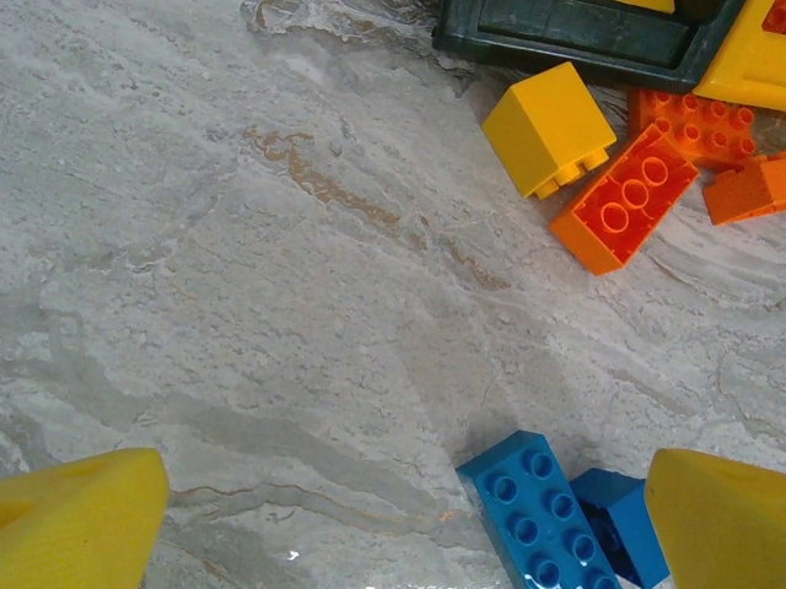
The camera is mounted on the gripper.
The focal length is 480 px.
If the camera image is displayed rotated a half-turn, which side, right or left, would the blue lego located at [538, 530] be on relative to the orange brick located at [708, 131]?

right

To make the yellow lego located at [547, 129]'s bounding box enclose the orange brick located at [708, 131] as well, do you extend it on the right or left side?

right

What sign is the blue lego located at [538, 530]'s horizontal offset from centre if rightward counts as positive, positive or negative?

positive

Discarding the one that sits lower in the picture, which of the blue lego located at [538, 530] or the yellow lego located at [547, 129] is kept?

the yellow lego

